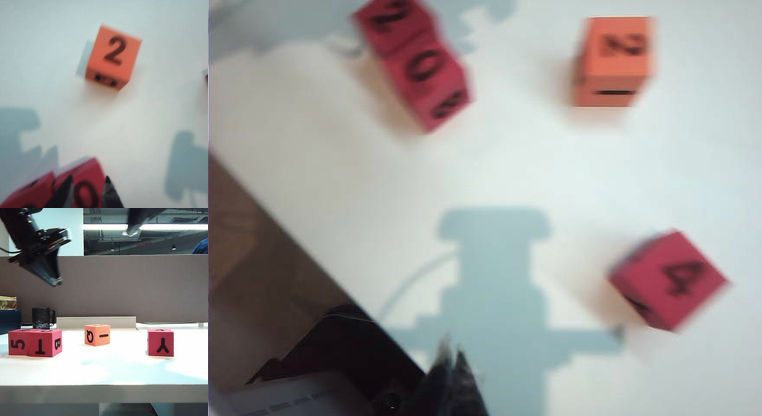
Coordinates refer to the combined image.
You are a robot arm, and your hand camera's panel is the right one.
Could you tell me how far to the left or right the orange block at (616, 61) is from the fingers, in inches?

It's 3.9in right.

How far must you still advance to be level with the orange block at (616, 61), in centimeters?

It's 25.4cm.

